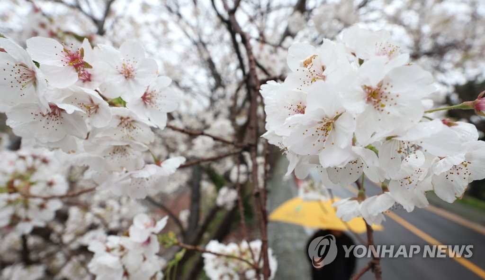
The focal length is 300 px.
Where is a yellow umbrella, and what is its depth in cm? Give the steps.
Location: (317, 215)
Edge pixels: (276, 208), (382, 228)
Apparent size = sqrt((382 - 276)**2 + (228 - 208)**2) = 108 px
Physical size ~ 95.0 cm
Depth = focal length * physical size / apparent size = 300 * 95.0 / 108 = 263.9 cm
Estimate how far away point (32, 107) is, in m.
0.601
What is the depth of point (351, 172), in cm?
58.5
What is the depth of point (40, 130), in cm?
63.0
